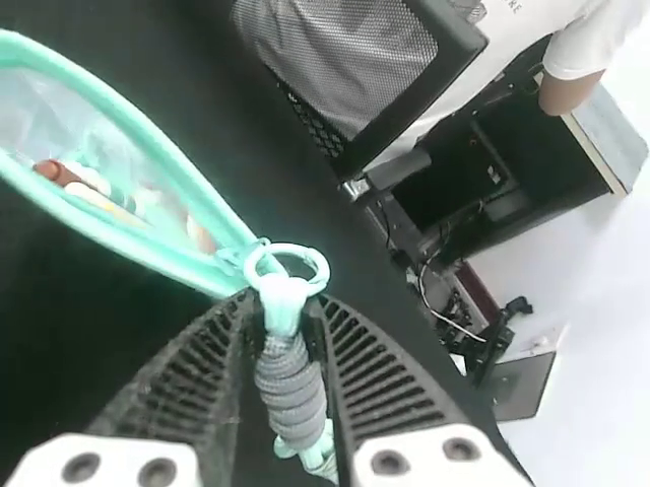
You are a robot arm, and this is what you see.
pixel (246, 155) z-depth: 45 centimeters
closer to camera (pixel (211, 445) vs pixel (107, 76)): pixel (211, 445)
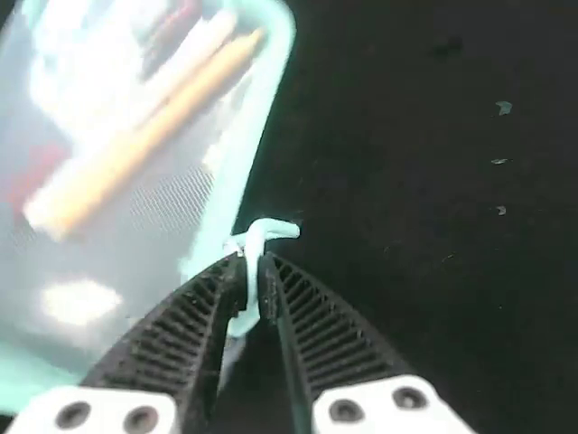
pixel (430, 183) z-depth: 23 centimeters
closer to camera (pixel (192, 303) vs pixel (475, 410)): pixel (192, 303)
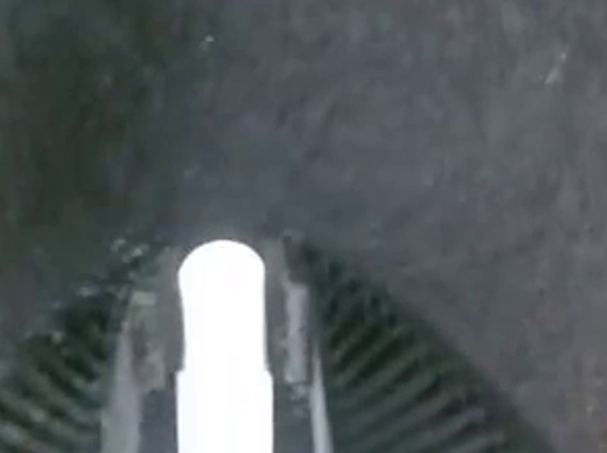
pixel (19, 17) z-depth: 11 centimeters
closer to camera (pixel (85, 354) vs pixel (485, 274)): pixel (85, 354)
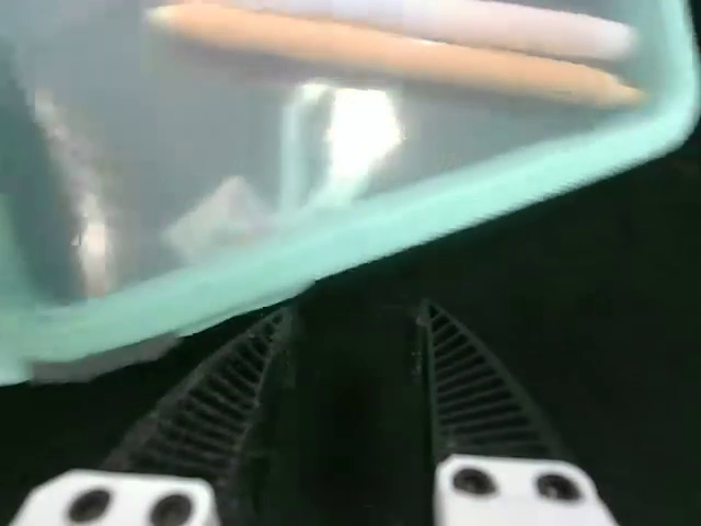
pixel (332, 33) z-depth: 15 centimeters
